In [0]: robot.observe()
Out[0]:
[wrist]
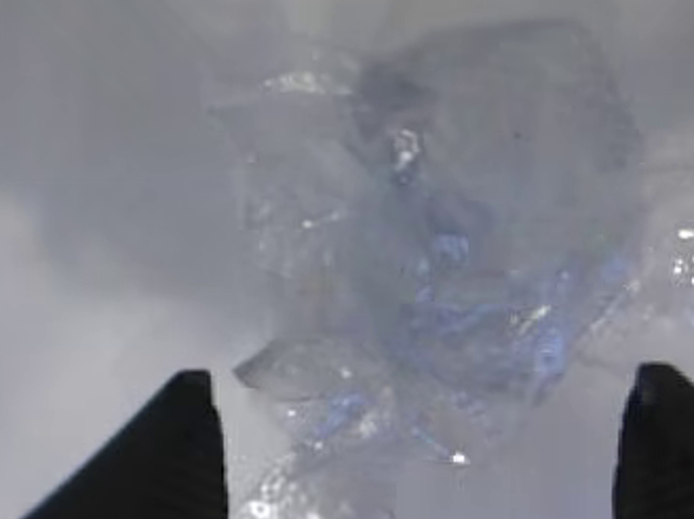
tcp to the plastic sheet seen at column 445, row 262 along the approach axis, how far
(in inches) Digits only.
2.2
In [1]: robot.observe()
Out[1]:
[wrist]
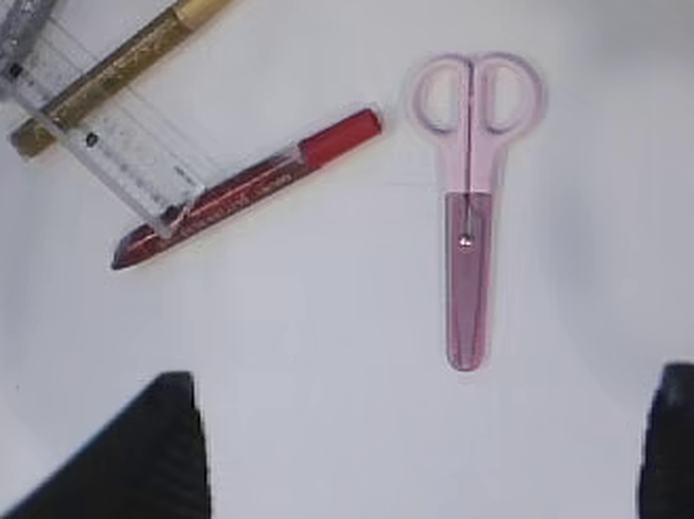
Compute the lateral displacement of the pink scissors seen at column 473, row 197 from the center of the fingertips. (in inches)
1.0 right
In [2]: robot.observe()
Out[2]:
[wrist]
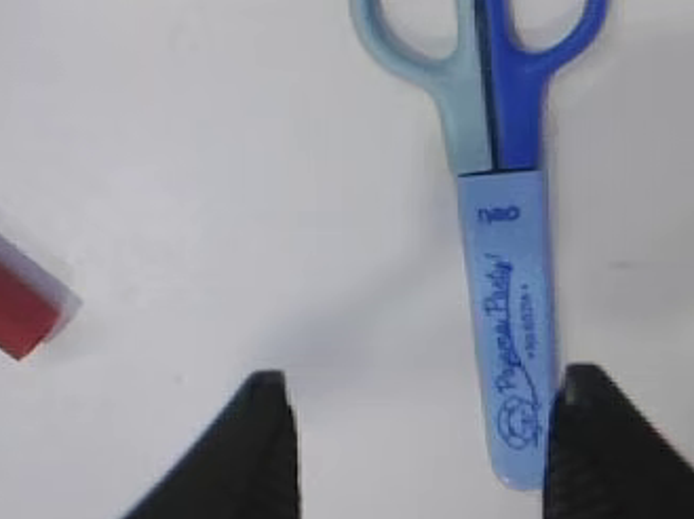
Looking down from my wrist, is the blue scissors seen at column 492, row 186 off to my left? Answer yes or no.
No.
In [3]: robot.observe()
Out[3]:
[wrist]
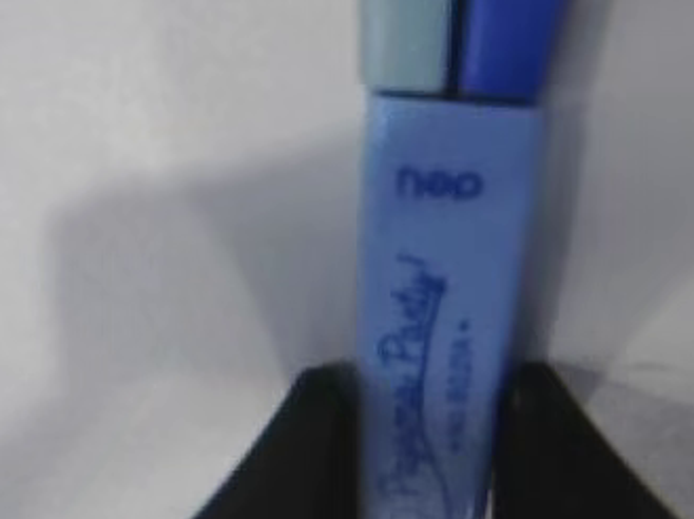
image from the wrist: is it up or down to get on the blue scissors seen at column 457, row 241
up
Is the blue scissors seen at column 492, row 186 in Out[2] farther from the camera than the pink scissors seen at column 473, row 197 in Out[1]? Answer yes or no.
No.
